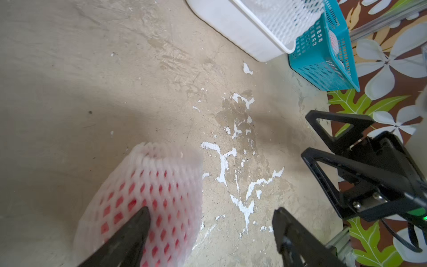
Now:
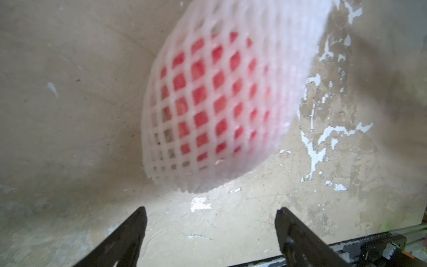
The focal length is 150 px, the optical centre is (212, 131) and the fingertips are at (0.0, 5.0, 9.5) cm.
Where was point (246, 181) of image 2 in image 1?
[190, 259]
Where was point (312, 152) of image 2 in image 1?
[243, 207]
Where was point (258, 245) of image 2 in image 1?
out of view
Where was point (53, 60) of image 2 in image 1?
out of view
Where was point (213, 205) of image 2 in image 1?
out of view
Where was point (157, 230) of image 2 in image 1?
out of view
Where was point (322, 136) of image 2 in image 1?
[248, 192]
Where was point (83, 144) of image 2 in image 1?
out of view
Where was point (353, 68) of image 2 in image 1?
[258, 136]
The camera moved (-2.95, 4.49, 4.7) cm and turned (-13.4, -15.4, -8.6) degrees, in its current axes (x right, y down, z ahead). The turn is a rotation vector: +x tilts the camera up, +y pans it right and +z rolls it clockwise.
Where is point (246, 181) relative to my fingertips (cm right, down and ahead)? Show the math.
Same point in image 1: (190, 259)
Lens distortion: small
Without the rotation = (190, 259) rotated by (13.4, 15.4, 8.6) degrees = (217, 205)
Parallax in x = 217 - 246 = -29 px
Pixels from centre = 217 - 212 = 5 px
Depth = (focal length * move right - pixels from centre * move ahead) / parallax = (150 * (-2.95) - 5 * 4.7) / (-29) = (-442.5 - 23.5) / (-29) = -466 / (-29) = 16.1 cm
Right of the camera ≈ 3.7 cm
Down from the camera ≈ 5.0 cm
Offset = (right, down, depth) - fingertips = (3.7, 5.0, 16.1) - (0.0, 5.0, 9.5) = (3.7, 0.0, 6.6) cm
Between the fingers? no
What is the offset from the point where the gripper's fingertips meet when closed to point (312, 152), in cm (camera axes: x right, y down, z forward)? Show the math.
Same point in image 1: (243, 207)
Lens distortion: small
Without the rotation = (243, 207) rotated by (13.4, 15.4, 8.6) degrees = (274, 178)
Parallax in x = 274 - 312 = -38 px
Pixels from centre = 274 - 212 = 62 px
Depth = (focal length * move right - pixels from centre * move ahead) / parallax = (150 * (-2.95) - 62 * 4.7) / (-38) = (-442.5 - 291.4) / (-38) = -733.9 / (-38) = 19.3 cm
Right of the camera ≈ 12.9 cm
Down from the camera ≈ 2.4 cm
Offset = (right, down, depth) - fingertips = (12.9, 2.4, 19.3) - (0.0, 5.0, 9.5) = (12.9, -2.6, 9.8) cm
Between the fingers? no
